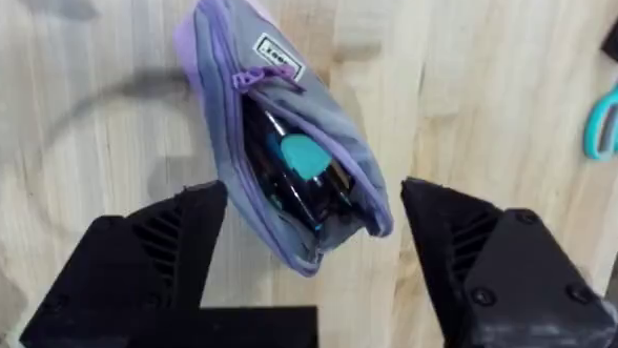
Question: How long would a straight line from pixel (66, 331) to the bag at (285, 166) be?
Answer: A straight line from pixel (66, 331) to the bag at (285, 166) would be 20.8cm long.

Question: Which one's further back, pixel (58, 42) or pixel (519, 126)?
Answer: Of the pair pixel (58, 42) and pixel (519, 126), the one farther out is pixel (519, 126).

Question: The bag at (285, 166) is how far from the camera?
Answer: From the look of it, the bag at (285, 166) is 31.4cm from the camera.

